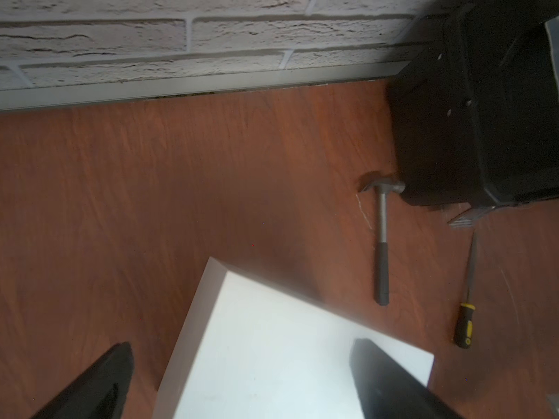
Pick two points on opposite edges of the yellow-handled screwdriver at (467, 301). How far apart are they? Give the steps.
Physical size ~ 14.6 cm
Opposite edges: (461, 347), (476, 250)
Apparent size = sqrt((476 - 461)**2 + (347 - 250)**2) = 98 px
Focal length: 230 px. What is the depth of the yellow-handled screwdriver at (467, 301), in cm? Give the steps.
Depth = focal length * physical size / apparent size = 230 * 14.6 / 98 = 34.3 cm
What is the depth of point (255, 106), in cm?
32.7
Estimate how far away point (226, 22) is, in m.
0.269
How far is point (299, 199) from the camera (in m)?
0.326
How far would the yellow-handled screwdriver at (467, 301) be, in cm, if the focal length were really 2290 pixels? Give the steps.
Depth = focal length * physical size / apparent size = 2290 * 14.6 / 98 = 341.2 cm
